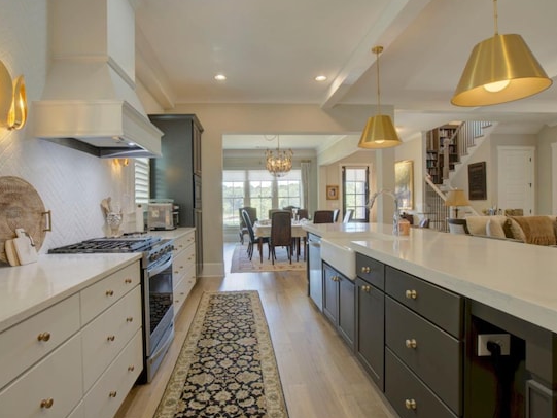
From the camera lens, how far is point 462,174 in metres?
8.19

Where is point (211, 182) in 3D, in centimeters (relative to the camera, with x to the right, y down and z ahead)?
(-113, -44, 481)

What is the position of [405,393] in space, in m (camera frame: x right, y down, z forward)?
(0.62, 0.92, 1.51)

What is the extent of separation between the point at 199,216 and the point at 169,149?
1.14 meters

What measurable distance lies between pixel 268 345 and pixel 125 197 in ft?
6.71

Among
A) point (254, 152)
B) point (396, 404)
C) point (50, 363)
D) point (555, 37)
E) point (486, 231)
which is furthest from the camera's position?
point (254, 152)

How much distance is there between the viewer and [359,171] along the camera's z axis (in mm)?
9543

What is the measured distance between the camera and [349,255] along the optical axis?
2153 mm

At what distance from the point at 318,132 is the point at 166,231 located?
10.2 feet

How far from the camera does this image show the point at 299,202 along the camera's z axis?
9.44 m

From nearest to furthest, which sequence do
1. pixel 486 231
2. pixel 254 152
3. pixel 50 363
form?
pixel 50 363 < pixel 486 231 < pixel 254 152

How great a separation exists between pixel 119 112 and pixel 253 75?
250cm

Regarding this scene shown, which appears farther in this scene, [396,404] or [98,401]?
[396,404]

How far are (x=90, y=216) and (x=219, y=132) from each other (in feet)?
9.60

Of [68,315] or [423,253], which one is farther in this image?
[423,253]

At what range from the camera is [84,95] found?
1817mm

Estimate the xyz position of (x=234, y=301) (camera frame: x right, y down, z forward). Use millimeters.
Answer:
(-547, 1116, 3527)

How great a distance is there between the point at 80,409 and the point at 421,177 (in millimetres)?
8194

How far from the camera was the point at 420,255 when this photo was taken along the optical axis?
5.16 ft

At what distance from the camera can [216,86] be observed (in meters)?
4.23

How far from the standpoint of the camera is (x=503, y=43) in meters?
1.61

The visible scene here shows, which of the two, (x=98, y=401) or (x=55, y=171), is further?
(x=55, y=171)

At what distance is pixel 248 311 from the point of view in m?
3.20
